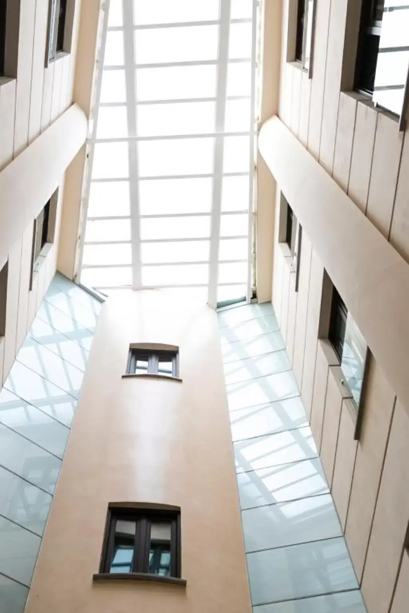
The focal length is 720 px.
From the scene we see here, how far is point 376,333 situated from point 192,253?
15.3 meters

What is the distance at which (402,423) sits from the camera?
7.58m

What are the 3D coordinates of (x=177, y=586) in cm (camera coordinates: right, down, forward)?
(-42, 444, 1106)

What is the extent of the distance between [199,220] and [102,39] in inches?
236

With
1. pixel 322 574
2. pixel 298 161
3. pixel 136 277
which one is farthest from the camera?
pixel 136 277

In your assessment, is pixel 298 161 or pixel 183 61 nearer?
pixel 298 161

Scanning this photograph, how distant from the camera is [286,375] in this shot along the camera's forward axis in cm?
1606

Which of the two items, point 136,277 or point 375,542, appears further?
point 136,277

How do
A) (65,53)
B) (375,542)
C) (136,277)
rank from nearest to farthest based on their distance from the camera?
(375,542), (65,53), (136,277)

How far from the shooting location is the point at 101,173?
20810mm

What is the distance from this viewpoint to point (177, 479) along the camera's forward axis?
532 inches

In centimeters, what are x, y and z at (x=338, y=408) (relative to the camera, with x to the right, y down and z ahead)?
(198, 153, 1063)

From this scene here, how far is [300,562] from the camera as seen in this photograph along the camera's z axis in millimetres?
11489

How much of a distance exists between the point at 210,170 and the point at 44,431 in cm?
1003

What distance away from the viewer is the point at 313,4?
44.2ft

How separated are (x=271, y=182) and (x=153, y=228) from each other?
4039mm

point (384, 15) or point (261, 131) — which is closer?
point (384, 15)

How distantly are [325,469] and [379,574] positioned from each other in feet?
10.7

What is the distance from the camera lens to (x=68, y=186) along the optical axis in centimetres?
2019

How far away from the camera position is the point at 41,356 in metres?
15.8

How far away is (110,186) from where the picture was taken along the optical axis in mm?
21017

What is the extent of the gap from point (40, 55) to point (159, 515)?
858 cm

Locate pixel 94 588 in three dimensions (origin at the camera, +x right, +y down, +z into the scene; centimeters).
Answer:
(-172, 442, 1088)
